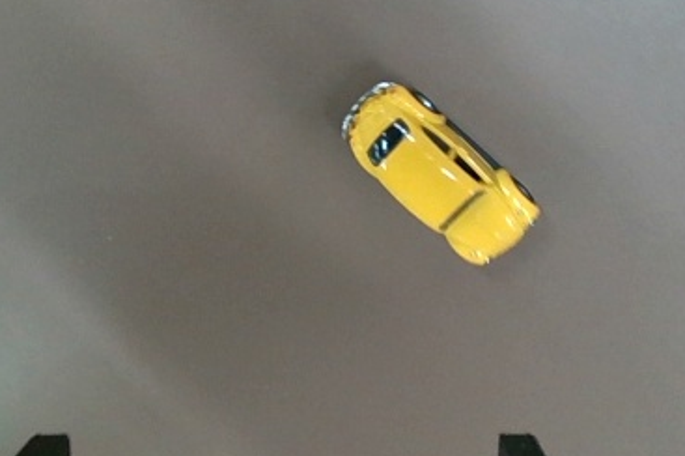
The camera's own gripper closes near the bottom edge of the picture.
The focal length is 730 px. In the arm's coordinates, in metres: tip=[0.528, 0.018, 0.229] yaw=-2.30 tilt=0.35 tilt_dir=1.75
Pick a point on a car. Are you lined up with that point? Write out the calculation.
Car: at (445, 174)
Spot straight below the gripper: (401, 156)
Gap right in the picture ~ 0.022 m
Gap up in the picture ~ -0.008 m
Picture right, in the arm's axes = (cos(yaw), sin(yaw)) = (cos(-2.30), sin(-2.30)) = (-0.666, -0.746)
Picture up, in the arm's axes = (-sin(yaw), cos(yaw)) = (0.746, -0.666)
Move = gap right * picture right + gap up * picture up = 0.022 * (-0.666, -0.746) + (-0.008) * (0.746, -0.666) = (-0.021, -0.011) m
Goal = tip + move = (0.528, 0.018) + (-0.021, -0.011) = (0.507, 0.007) m
Length of the move = sqrt((-0.021)**2 + (-0.011)**2) = 0.024 m
Lined up (within 0.02 m)? 0.024 >= 0.02, so no
